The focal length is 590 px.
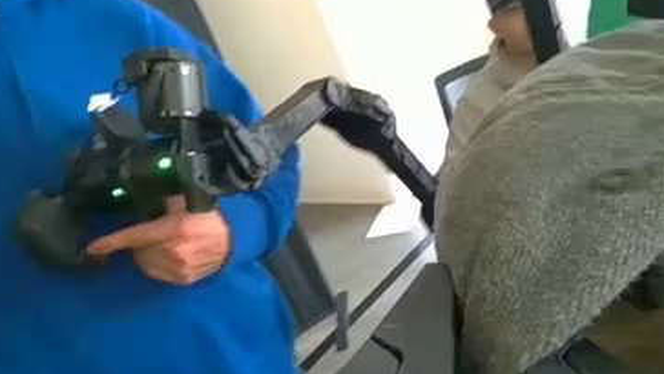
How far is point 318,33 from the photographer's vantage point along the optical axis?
3112 millimetres

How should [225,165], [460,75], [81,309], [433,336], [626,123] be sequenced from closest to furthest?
[433,336] < [626,123] < [225,165] < [81,309] < [460,75]

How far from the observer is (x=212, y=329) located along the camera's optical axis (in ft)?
2.363

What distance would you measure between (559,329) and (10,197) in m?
0.688

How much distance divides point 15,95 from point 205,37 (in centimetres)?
168.2

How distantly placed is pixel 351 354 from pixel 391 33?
1.576 m

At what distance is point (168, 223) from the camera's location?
58.9cm

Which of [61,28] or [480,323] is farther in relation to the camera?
[61,28]

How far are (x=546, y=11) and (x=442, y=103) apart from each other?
3.696 ft

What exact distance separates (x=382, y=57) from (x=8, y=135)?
8.333 ft

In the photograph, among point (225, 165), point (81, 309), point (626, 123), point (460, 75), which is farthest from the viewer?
point (460, 75)

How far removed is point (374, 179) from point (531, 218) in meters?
3.604

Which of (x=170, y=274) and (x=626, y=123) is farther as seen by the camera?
(x=170, y=274)

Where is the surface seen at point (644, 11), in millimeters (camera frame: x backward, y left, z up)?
(-227, -128, 72)

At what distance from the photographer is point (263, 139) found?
24.93 inches

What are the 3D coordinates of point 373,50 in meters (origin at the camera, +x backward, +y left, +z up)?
(-3.050, -0.220, 0.706)

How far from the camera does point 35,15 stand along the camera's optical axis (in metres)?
0.700

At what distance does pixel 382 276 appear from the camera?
2.981m

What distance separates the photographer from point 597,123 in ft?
0.328

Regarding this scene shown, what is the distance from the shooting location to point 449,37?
2.885m

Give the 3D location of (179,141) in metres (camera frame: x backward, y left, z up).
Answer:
(-0.547, 0.134, 0.041)

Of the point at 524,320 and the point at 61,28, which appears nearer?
the point at 524,320

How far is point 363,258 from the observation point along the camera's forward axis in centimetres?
325.2
